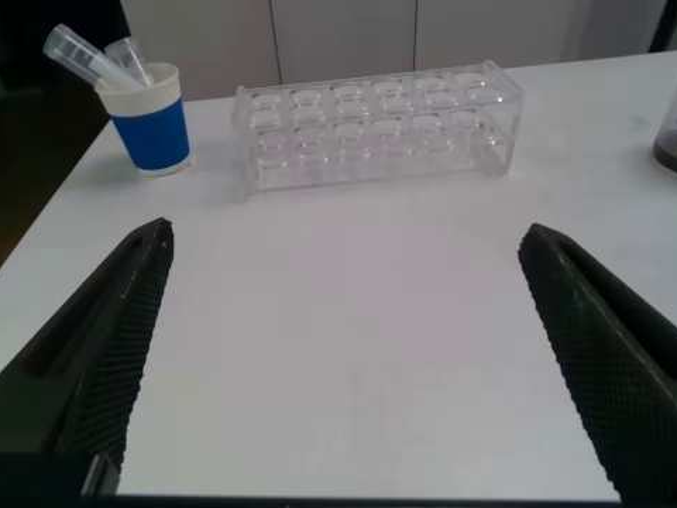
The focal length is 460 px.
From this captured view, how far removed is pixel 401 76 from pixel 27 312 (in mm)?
367

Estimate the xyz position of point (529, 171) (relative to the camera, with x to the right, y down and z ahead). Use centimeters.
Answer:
(17.0, -7.4, 42.2)

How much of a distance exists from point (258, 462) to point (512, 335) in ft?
0.543

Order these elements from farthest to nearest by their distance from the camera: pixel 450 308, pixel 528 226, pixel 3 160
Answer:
pixel 3 160
pixel 528 226
pixel 450 308

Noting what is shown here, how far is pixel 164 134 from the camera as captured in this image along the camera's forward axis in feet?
1.394

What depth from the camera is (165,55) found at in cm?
109.7

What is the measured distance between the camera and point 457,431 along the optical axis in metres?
0.240

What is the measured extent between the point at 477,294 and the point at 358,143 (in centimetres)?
16.9

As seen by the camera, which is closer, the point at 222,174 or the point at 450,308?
the point at 450,308

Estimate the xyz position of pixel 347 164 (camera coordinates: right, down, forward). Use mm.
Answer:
(7, -80, 410)

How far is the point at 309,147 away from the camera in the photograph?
15.59 inches

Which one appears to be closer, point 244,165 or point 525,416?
point 525,416

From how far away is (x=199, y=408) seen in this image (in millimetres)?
255

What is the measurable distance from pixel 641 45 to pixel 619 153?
3.501 ft

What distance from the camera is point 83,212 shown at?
41.1 cm

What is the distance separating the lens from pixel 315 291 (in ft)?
1.048

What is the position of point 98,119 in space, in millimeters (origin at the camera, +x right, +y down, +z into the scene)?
(-1363, -764, 2476)

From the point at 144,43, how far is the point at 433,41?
77.0 centimetres

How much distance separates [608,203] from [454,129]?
0.135 m

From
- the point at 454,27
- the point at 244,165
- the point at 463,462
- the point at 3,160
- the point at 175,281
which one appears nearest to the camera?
the point at 463,462

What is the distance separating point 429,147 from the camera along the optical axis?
1.343 feet

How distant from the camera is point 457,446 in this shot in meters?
0.233

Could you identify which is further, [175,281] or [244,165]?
[244,165]
